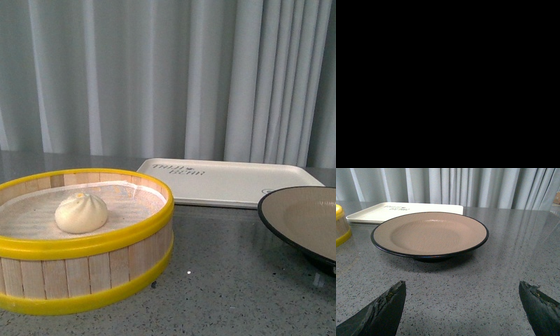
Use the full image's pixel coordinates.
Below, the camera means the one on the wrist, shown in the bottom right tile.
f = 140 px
**Question:** At what distance from the camera does the plate at (x=429, y=235) appear?
**Answer:** approx. 0.320 m

**Question:** what's the real distance the plate at (x=429, y=235) to pixel (x=489, y=330)
**Answer:** approx. 0.229 m

**Question:** What distance separates the tray at (x=403, y=210) from the camera?
**Answer:** approx. 0.584 m

**Question:** From where this photo was taken, how far away is pixel (x=369, y=317)?
**Answer:** approx. 0.065 m

**Question:** If I'm looking through this camera, how far away is pixel (x=377, y=200)?
**Answer:** approx. 0.746 m

**Question:** Estimate the depth separation of pixel (x=521, y=322) relative to pixel (x=360, y=329).
**Answer:** approx. 0.097 m

